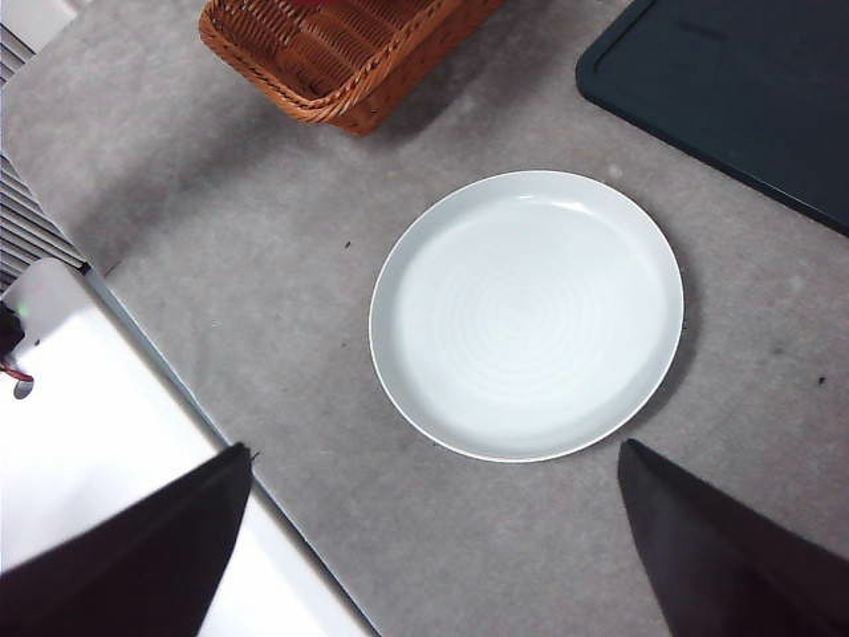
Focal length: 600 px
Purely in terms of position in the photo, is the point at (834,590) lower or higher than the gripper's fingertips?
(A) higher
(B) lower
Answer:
(B) lower
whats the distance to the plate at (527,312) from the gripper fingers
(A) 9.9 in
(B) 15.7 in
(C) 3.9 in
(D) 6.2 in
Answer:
(A) 9.9 in
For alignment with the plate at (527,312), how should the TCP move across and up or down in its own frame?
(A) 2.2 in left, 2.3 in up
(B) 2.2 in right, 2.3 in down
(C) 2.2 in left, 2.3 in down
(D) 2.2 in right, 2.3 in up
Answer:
(B) 2.2 in right, 2.3 in down
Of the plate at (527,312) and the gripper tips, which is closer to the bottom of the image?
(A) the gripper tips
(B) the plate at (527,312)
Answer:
(A) the gripper tips
